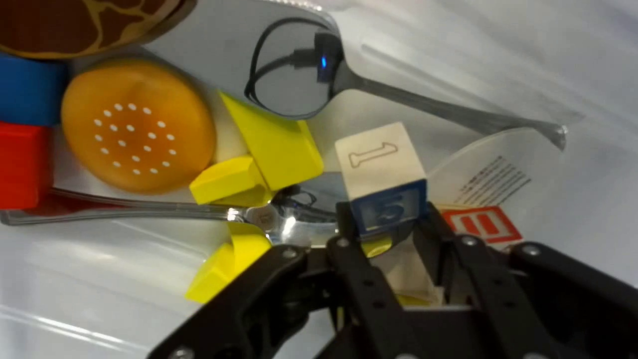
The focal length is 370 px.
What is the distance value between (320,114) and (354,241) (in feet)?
0.270

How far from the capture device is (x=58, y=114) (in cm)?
18.3

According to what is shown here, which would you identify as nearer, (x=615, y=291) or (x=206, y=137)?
(x=615, y=291)

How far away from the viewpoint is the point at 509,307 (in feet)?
0.285

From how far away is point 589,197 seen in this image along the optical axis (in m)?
0.206

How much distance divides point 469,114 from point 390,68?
48mm

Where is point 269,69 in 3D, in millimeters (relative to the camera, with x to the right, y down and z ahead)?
(-23, -49, 160)

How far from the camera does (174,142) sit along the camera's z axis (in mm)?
177

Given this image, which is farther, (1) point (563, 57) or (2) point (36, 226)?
(2) point (36, 226)

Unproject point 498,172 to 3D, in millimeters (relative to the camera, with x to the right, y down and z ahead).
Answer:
(95, -4, 196)

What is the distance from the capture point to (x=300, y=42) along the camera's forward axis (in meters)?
0.157

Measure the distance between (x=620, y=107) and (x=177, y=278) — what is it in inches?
10.52

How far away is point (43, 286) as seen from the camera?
0.779 ft

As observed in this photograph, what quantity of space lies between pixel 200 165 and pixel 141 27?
0.220ft

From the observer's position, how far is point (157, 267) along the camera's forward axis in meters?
0.231

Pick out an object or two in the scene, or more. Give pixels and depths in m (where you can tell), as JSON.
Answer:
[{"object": "orange disc", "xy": [140, 127], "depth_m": 0.174}, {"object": "slimmer utensil", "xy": [169, 210], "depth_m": 0.209}, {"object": "blue block", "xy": [29, 90], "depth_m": 0.171}, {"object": "small wooden block", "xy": [380, 159], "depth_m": 0.143}, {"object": "silver spoon", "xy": [379, 89], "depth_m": 0.183}, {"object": "red-marked block", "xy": [481, 226]}]

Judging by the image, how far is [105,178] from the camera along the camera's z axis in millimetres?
188

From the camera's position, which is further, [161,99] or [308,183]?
[308,183]
